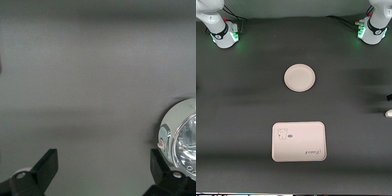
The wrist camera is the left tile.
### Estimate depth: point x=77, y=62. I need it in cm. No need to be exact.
Depth: 54 centimetres.

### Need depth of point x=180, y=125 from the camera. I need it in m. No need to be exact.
Roughly 0.43 metres from the viewpoint.

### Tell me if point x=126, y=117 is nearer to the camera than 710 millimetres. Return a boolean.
true

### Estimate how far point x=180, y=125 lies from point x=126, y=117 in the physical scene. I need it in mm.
188 millimetres or so.

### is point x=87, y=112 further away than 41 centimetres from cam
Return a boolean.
true

